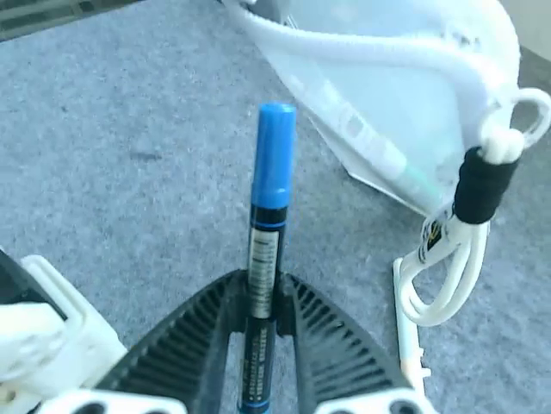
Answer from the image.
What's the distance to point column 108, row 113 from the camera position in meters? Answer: Close to 0.397 meters.
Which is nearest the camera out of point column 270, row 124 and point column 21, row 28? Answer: The closer one is point column 270, row 124.
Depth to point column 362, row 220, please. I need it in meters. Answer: 0.311 meters or so.
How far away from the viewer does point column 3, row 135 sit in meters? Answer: Estimated at 0.377 meters.
